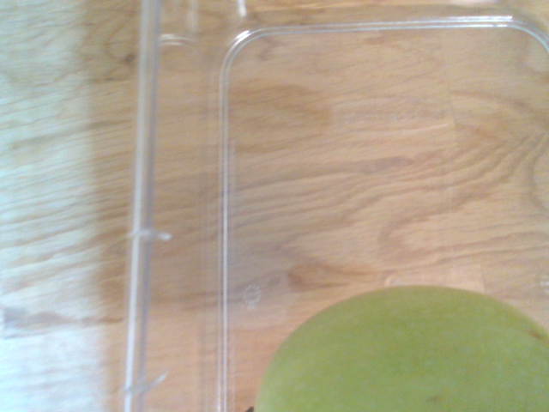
What's the range from the camera to the spot at pixel (253, 327)?
I'd say 36.0 centimeters.
Please give distance of the spot at pixel (519, 91) from the spot at pixel (439, 160).
Straight line: 7.8 centimeters.
How far into the scene is the spot at pixel (358, 83), counting from the camera?
Around 38.5 centimeters.
Estimate the camera's range to the spot at pixel (291, 182).
It's 37.5 centimeters away.
Depth to the spot at pixel (420, 114), please.
The depth is 38.0 centimeters.
Give me the range from the camera to the spot at pixel (519, 91).
Its depth is about 38.2 centimeters.
